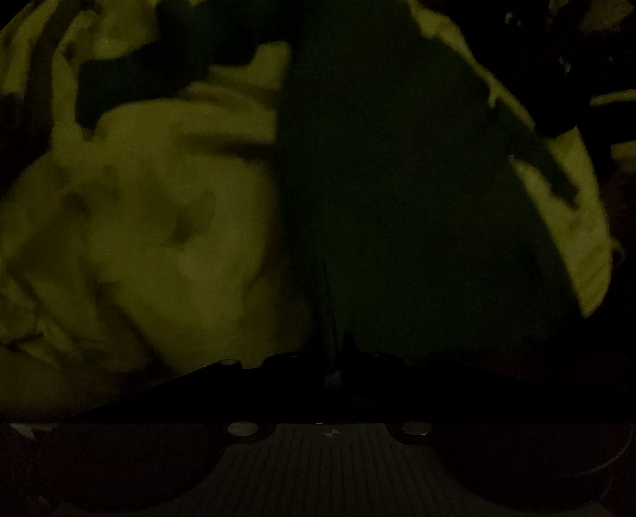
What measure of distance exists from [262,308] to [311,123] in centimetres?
15.6

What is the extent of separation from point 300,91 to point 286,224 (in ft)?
0.441

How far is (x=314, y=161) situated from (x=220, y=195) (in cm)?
8.0

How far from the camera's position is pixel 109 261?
0.148 meters

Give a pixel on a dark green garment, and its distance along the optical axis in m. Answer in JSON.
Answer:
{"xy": [397, 179], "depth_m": 0.255}

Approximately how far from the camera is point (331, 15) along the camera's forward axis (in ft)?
0.837

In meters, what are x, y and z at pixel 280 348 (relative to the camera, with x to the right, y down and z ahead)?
(-0.034, 0.057, 0.203)

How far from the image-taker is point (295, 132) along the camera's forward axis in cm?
22.3

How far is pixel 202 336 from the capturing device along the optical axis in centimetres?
17.5

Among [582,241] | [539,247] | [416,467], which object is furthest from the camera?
[582,241]

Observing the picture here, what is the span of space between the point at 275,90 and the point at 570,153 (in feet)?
2.319

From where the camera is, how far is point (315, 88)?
242 mm

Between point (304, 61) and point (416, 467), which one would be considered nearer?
point (416, 467)

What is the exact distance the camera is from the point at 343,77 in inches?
10.01

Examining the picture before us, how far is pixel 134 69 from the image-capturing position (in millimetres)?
176

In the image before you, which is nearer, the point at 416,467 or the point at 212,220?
the point at 416,467

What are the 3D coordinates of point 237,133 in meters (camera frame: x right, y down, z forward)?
(-0.070, -0.104, 0.202)

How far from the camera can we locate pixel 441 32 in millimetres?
384
